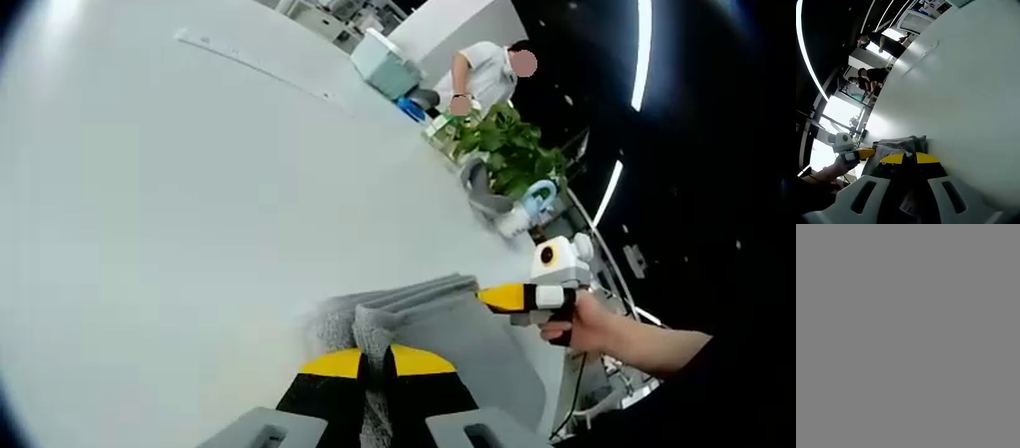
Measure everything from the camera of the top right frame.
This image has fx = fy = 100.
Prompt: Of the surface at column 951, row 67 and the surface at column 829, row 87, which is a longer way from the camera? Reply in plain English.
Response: Farther: the surface at column 829, row 87

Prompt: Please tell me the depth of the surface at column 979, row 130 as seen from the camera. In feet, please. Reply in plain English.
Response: Its depth is about 0.3 ft.

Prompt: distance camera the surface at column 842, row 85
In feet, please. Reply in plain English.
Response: 5.4 ft, roughly.

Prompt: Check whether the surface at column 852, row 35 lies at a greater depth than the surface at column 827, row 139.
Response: No

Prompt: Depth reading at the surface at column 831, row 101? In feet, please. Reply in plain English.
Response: The surface at column 831, row 101 sits about 11.8 ft away.

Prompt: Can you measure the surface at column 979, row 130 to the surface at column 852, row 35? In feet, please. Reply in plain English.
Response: About 15.2 ft apart.

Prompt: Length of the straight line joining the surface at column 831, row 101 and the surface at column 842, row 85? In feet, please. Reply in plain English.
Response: Roughly 9.7 ft.

